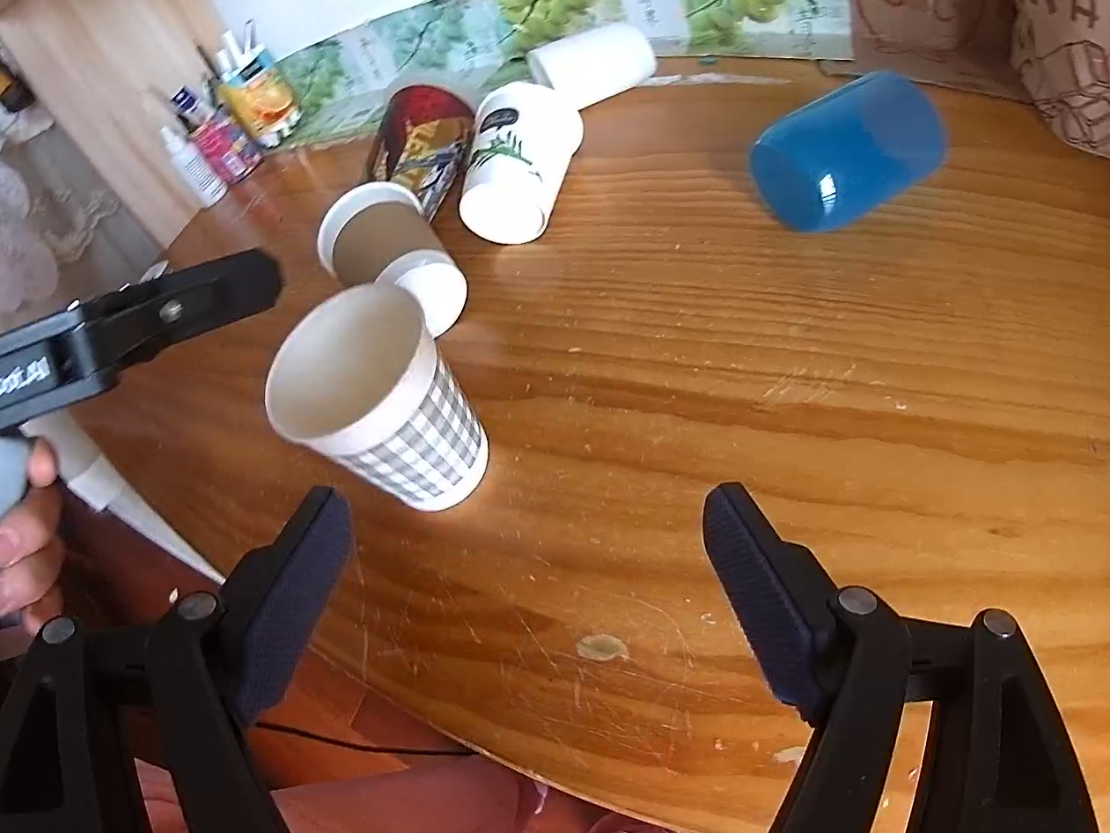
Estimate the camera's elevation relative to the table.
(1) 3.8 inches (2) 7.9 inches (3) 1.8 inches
2
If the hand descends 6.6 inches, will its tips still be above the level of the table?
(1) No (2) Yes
1
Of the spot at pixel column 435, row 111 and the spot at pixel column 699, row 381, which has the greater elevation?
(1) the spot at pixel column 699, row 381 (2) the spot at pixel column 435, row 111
2
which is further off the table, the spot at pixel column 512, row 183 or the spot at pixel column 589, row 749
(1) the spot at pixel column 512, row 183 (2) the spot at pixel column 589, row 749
1
